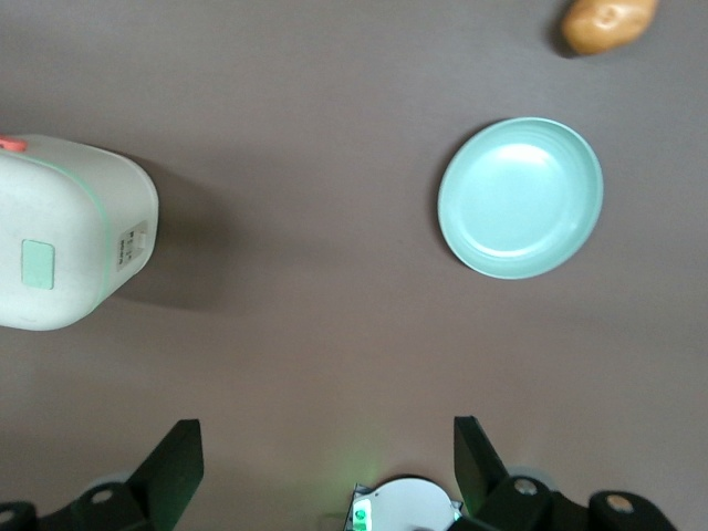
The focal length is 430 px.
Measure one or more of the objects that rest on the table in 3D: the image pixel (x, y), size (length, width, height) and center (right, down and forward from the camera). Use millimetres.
1. turquoise plate: [520, 197], [195, 194, 20], [204, -80, 527] mm

